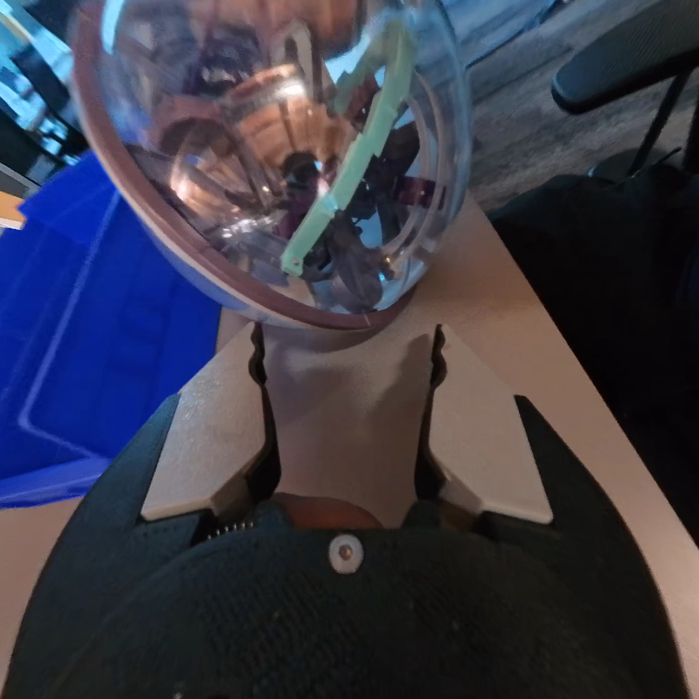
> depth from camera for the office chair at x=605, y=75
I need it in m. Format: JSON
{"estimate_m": 0.277}
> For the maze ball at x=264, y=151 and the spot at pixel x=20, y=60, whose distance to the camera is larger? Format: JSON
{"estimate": "spot at pixel x=20, y=60"}
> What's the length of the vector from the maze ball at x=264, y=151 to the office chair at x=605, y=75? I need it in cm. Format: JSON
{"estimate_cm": 37.9}
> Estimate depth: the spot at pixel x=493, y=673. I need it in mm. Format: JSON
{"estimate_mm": 38}
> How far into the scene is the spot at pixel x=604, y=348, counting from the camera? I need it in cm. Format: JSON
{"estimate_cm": 28.8}
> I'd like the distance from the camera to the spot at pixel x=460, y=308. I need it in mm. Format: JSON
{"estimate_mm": 172}
